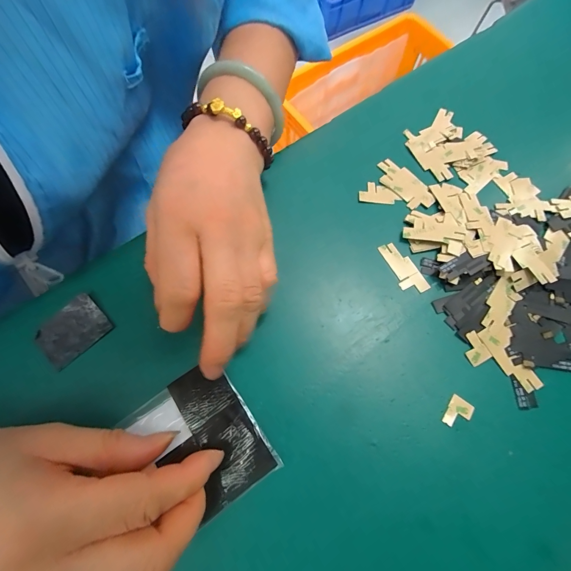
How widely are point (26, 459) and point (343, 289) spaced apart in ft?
1.235

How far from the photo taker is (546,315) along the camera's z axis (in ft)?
0.672

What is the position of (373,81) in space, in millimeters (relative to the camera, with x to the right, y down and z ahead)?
(243, -566, 884)

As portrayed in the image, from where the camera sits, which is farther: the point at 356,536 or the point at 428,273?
the point at 356,536

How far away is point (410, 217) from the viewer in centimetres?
22.8

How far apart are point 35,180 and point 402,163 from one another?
233 mm

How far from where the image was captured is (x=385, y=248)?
22.1 centimetres

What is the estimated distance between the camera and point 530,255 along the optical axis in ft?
0.682

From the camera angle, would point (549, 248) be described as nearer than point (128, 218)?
Yes

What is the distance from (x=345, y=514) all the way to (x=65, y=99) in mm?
525

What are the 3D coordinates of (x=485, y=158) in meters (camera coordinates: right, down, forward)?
(0.154, -0.098, 0.247)

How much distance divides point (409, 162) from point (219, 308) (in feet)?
0.634

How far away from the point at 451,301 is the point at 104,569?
0.713 ft

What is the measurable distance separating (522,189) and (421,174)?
0.075 metres

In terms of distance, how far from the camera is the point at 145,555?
0.125 meters

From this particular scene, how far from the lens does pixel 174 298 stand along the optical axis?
0.483 feet

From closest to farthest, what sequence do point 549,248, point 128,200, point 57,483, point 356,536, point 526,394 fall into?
1. point 57,483
2. point 526,394
3. point 549,248
4. point 128,200
5. point 356,536

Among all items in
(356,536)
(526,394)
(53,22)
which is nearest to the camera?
(53,22)

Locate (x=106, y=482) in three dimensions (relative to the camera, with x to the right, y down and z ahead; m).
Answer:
(-0.071, 0.078, 0.127)

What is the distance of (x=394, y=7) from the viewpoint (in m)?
1.363

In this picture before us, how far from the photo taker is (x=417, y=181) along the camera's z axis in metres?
0.239

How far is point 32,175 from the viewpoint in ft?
0.475

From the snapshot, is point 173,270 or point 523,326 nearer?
point 173,270
